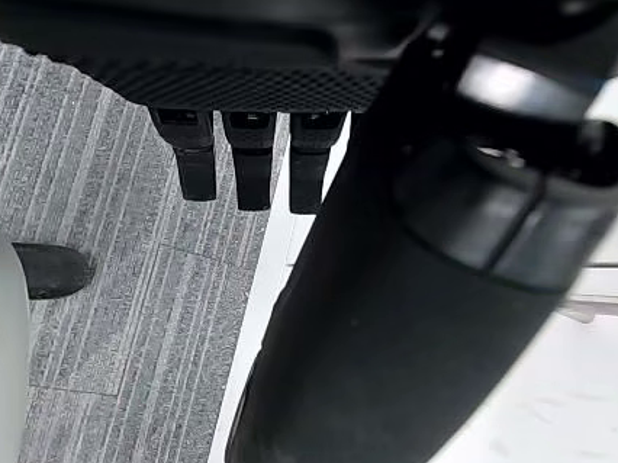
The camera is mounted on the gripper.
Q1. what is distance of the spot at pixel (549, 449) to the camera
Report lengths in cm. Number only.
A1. 26.7

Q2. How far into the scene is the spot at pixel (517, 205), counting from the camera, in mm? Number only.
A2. 49

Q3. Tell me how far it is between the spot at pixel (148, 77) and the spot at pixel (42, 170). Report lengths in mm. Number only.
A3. 591

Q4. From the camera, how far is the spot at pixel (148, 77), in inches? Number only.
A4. 2.8

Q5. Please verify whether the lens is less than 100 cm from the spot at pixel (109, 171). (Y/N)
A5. Y

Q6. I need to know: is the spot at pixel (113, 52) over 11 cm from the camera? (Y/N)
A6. N

